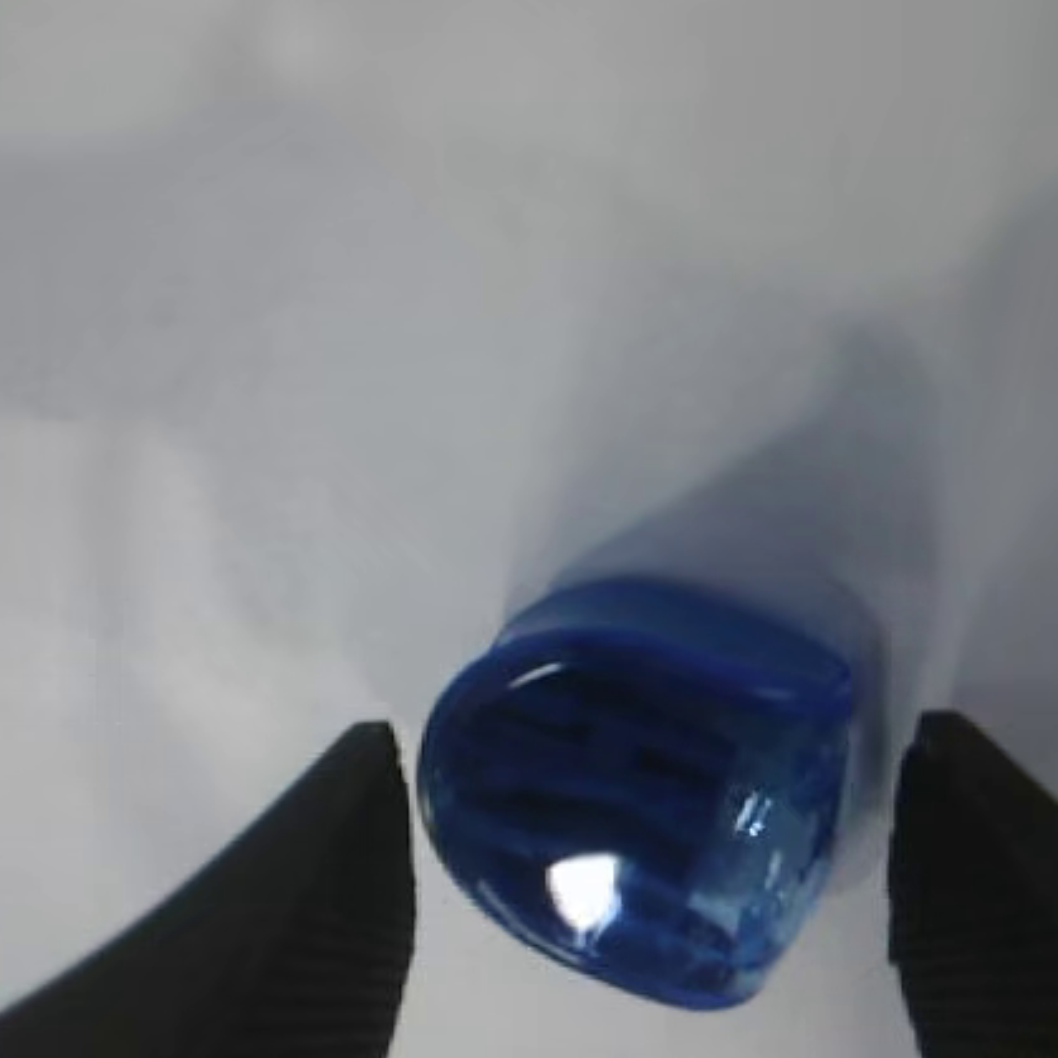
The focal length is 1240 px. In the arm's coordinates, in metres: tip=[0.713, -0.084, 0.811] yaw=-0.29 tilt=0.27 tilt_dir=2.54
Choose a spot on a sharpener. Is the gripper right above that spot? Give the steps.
Sharpener: pixel (642, 791)
Going straight down, the gripper lands at: (641, 752)
Gap right in the picture ≈ 0.001 m
Gap up in the picture ≈ -0.001 m
Picture right, in the arm's axes = (cos(yaw), sin(yaw)) = (cos(-0.29), sin(-0.29)) = (0.958, -0.286)
Picture up, in the arm's axes = (-sin(yaw), cos(yaw)) = (0.286, 0.958)
Move = gap right × picture right + gap up × picture up = 0.001 × (0.958, -0.286) + (-0.001) × (0.286, 0.958) = (0.001, -0.001) m
New position = tip + move = (0.713, -0.084) + (0.001, -0.001) = (0.714, -0.085) m
Distance to move = √(0.001² + (-0.001)²) = 0.001 m
Lined up (within 0.02 m)? 0.001 < 0.02, so yes
